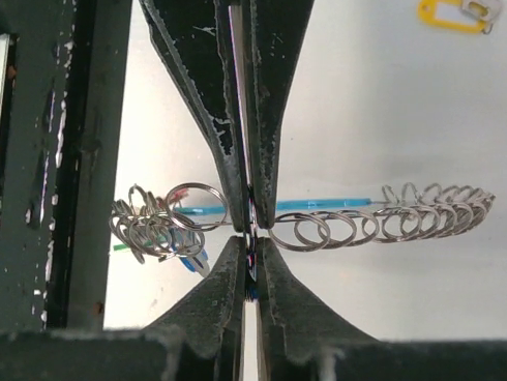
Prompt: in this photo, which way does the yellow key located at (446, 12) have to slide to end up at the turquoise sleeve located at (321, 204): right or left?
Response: left

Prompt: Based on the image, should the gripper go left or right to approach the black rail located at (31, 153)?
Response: left

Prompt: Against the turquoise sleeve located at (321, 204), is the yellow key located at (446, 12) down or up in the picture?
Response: up

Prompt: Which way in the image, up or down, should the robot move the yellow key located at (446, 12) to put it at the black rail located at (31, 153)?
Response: down

